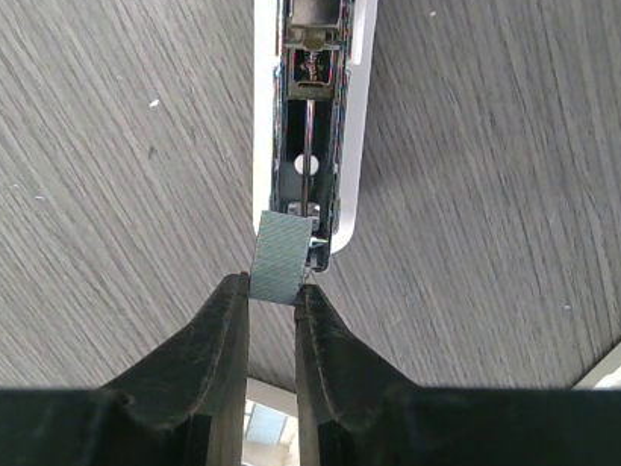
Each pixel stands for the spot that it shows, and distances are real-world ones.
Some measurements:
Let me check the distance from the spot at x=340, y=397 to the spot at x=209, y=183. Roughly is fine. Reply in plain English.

It comes to 11 cm.

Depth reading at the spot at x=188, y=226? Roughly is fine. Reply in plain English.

That's 18 cm.

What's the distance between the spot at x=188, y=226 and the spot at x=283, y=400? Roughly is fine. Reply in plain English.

About 7 cm apart.

